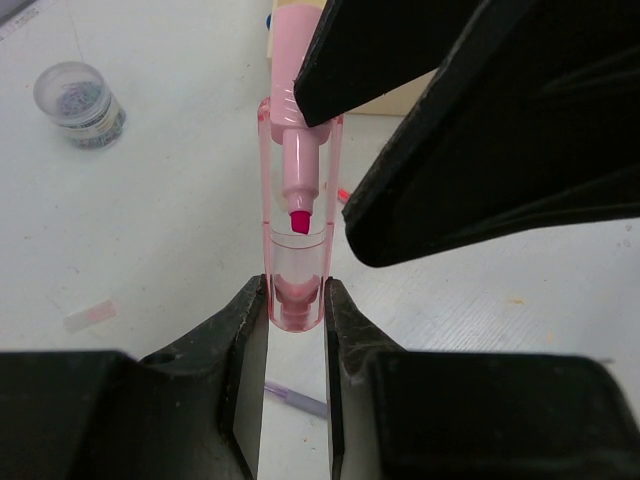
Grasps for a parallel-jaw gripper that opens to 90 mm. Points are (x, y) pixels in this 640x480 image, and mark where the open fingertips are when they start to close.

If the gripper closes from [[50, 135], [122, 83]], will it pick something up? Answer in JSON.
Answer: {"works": true}

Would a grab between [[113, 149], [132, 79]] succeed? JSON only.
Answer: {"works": false, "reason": "slips"}

